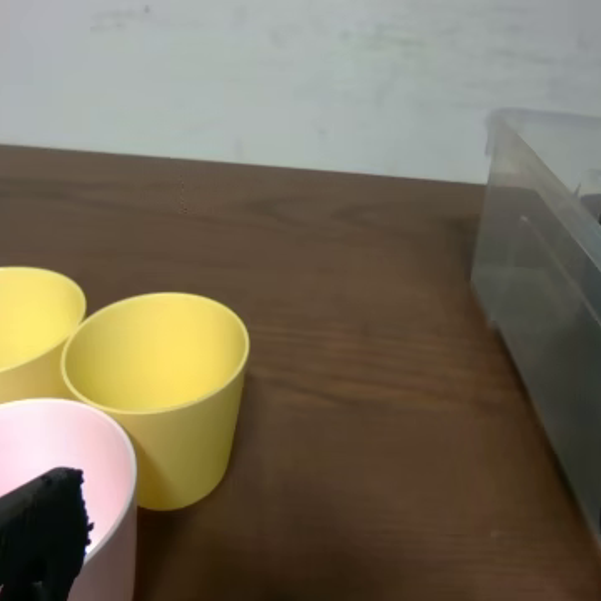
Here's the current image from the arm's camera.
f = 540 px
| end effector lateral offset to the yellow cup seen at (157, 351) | Left by 89mm. |
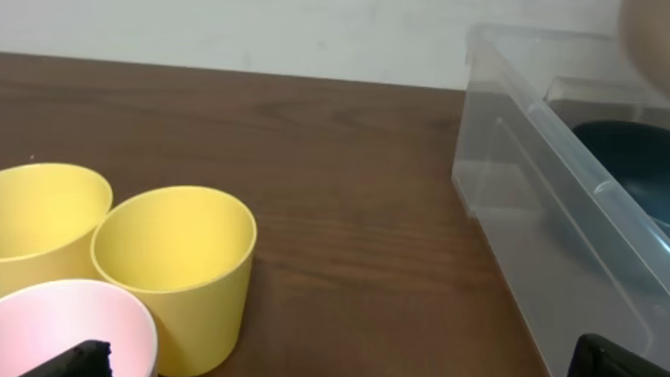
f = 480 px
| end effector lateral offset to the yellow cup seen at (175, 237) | Left by 89mm. |
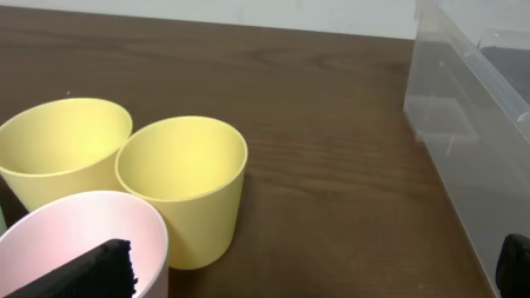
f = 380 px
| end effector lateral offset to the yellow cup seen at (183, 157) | Left by 89mm. |
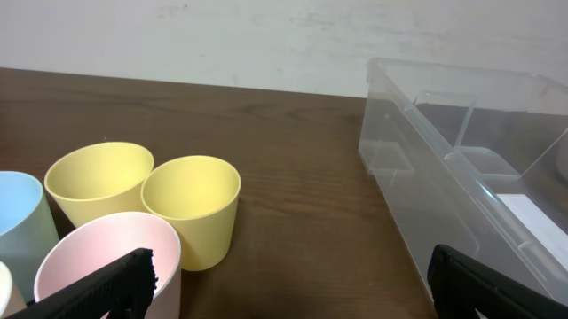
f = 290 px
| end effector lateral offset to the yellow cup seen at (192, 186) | Left by 89mm. |
